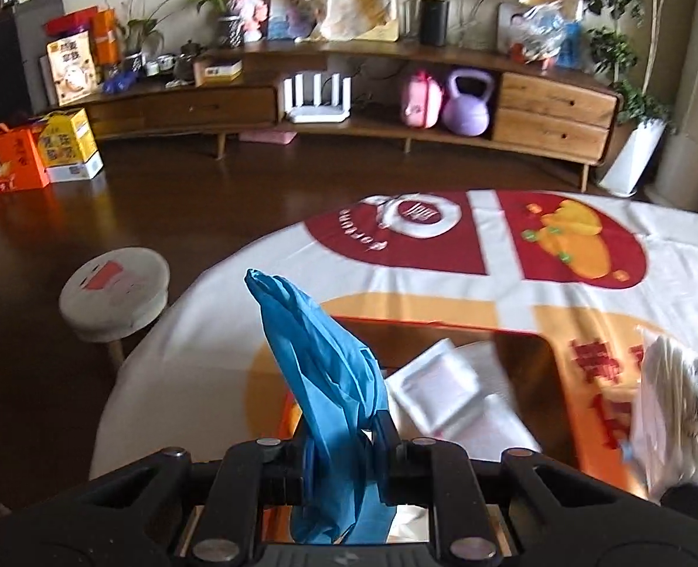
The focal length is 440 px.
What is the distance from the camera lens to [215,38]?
160.7 centimetres

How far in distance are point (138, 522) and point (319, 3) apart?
1.88 m

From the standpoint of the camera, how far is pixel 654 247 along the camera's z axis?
0.53 metres

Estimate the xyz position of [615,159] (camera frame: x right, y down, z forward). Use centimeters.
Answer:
(116.5, -56.5, 162.0)

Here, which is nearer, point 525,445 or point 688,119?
point 525,445

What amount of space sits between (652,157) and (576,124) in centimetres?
56.8

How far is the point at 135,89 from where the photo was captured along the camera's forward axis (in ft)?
5.23

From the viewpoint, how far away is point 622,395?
328mm

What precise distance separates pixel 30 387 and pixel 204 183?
1.02 metres

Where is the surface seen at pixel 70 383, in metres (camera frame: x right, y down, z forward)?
(-0.722, 0.246, 0.952)

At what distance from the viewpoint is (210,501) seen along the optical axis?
0.07 metres

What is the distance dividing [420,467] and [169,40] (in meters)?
2.20

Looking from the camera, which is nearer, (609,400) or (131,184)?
(609,400)

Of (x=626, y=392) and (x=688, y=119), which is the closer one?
(x=626, y=392)

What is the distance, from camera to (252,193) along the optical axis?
62.92 inches

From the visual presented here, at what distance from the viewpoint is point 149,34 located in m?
1.69

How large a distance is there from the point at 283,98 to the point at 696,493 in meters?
1.79

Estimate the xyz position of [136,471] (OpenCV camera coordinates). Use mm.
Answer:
(-45, 39, 78)

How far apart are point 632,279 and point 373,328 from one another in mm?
369

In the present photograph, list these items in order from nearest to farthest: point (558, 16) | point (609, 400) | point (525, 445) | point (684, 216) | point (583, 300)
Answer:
1. point (525, 445)
2. point (609, 400)
3. point (583, 300)
4. point (684, 216)
5. point (558, 16)

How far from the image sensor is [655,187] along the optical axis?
1.71 meters

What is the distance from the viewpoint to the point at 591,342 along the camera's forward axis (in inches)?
15.02

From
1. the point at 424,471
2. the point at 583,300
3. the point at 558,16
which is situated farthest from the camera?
the point at 558,16
